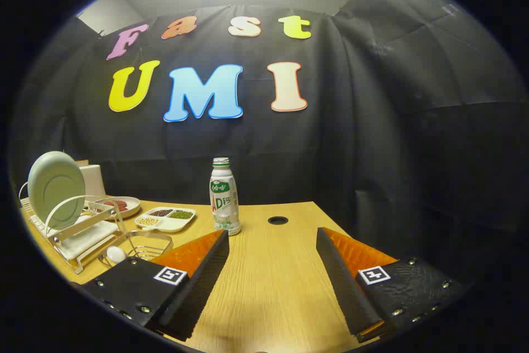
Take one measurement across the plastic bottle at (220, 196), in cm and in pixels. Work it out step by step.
Real size ≈ 6.0 cm
Opposite edges: (209, 198), (237, 195)
Apparent size = √((237 − 209)² + (198 − 195)²) = 28 px
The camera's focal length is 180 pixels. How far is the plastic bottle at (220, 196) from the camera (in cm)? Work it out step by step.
Distance = focal length × real size / apparent size = 180 × 6.0 / 28 = 38.6 cm
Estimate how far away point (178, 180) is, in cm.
66.5
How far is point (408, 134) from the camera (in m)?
0.490
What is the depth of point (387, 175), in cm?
57.7
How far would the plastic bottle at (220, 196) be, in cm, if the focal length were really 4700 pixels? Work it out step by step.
Distance = focal length × real size / apparent size = 4700 × 6.0 / 28 = 1007.1 cm
